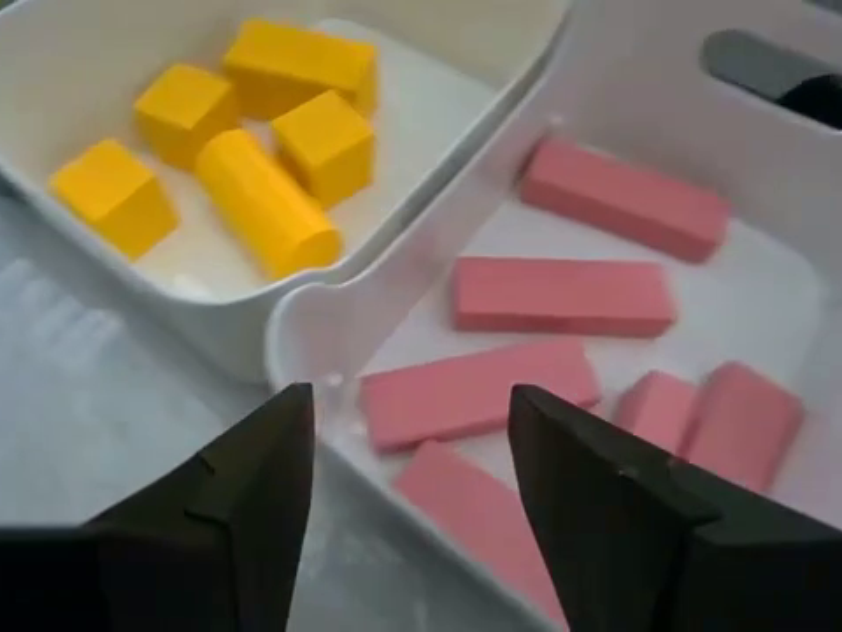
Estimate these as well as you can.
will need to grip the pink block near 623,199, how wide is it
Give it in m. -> Around 0.028 meters across.
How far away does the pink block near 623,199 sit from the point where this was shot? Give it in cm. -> The depth is 22.3 centimeters.
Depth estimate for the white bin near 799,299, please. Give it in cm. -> I'd estimate 21.7 centimeters.
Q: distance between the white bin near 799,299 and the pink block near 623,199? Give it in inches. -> It comes to 3.0 inches.
